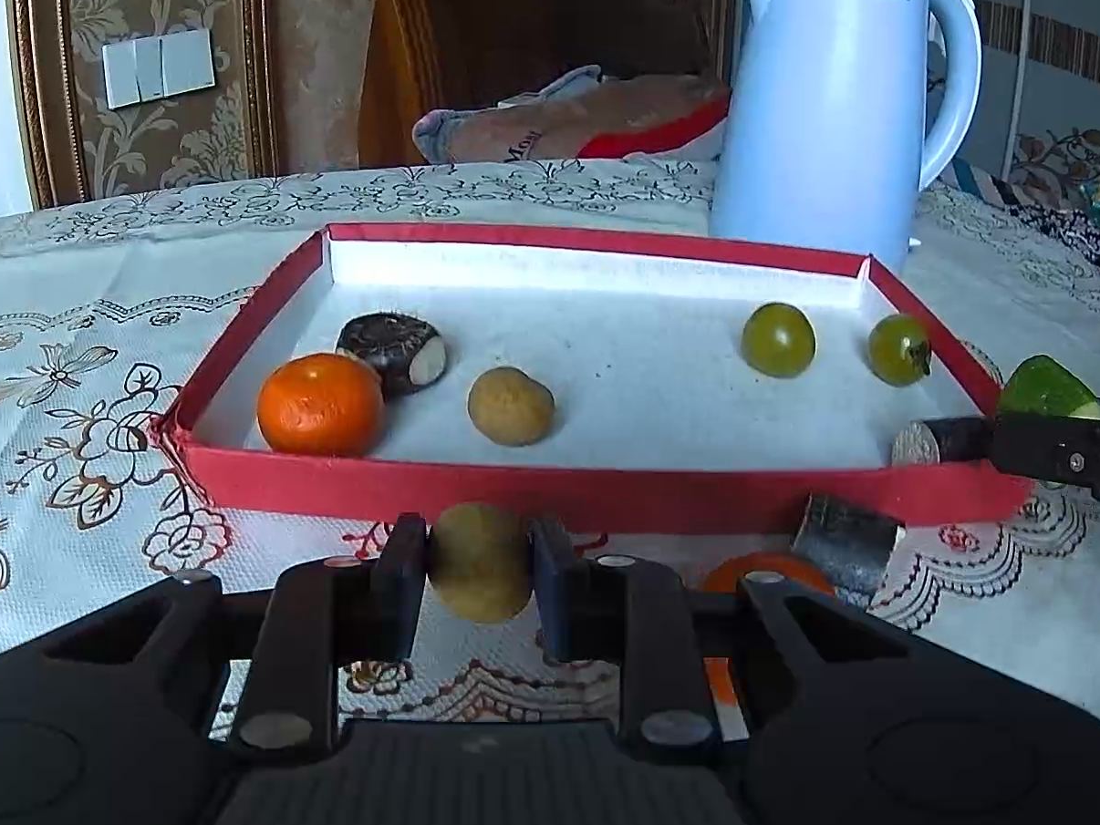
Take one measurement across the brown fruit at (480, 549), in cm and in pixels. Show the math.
Physical size ≈ 2.6 cm
Endpoints: (480, 504), (480, 623)
Size in pixels = 623 - 504 = 119 px
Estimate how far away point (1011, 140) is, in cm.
247.6
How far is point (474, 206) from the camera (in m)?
0.50
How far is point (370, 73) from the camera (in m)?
1.15
